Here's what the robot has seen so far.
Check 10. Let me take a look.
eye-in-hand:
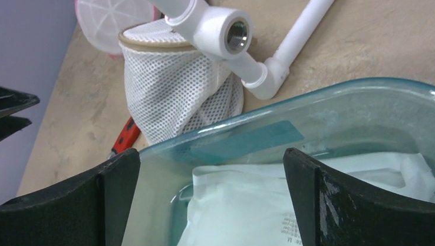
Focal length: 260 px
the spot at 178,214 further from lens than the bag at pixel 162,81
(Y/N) Y.
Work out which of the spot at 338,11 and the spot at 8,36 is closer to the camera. The spot at 338,11.
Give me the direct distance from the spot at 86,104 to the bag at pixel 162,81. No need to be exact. ~0.39 m.
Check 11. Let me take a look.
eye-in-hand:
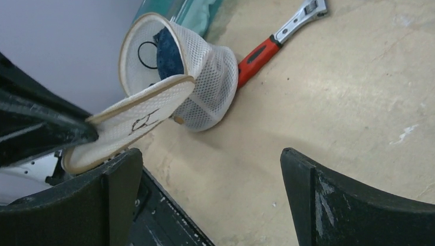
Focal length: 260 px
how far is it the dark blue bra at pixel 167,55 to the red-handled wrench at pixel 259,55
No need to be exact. ~0.15 m.
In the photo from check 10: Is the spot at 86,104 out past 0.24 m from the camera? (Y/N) Y.
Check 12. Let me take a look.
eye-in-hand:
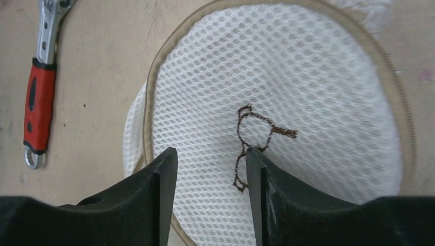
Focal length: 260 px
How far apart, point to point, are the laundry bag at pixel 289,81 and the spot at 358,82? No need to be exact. ~0.03 m.
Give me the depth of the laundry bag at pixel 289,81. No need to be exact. ~0.13 m.
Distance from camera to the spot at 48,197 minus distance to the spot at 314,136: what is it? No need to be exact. ~0.19 m.
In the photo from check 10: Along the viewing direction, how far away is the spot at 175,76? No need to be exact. ~0.30 m.
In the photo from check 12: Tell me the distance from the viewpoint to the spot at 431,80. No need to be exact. ~0.13 m.
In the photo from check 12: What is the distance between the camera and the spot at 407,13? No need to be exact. ~0.13 m.
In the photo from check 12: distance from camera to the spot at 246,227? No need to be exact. ~0.16 m.
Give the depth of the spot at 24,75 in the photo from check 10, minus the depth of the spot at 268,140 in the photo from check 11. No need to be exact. 0.37 m.
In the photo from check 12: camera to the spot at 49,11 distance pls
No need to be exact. ~0.26 m.
